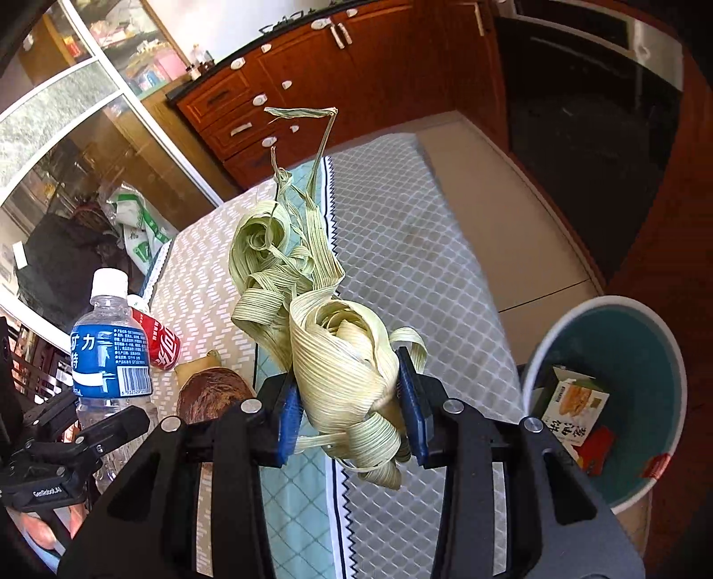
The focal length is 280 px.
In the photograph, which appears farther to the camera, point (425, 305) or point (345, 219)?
point (345, 219)

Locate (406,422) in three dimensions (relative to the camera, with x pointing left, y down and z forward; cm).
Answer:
(-1.8, 4.5, 8.2)

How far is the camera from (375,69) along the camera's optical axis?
930mm

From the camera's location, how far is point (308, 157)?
129.0 centimetres

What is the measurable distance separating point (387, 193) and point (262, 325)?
244 mm

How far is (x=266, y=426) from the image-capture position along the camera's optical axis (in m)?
0.070

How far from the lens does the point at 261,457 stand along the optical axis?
6.2 centimetres

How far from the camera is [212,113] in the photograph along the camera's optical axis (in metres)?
0.992

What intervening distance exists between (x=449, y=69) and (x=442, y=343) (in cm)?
133.0

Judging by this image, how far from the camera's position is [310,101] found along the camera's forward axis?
1040 mm

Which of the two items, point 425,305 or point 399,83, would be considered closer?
point 425,305

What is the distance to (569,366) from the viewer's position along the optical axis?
0.322m

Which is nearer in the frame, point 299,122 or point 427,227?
point 427,227

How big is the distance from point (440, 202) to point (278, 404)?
10.37 inches

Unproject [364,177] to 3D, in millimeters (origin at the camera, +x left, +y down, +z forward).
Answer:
(-15, -147, 346)

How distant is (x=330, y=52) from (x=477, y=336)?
124.3 centimetres

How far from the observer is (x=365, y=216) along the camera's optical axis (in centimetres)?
30.2
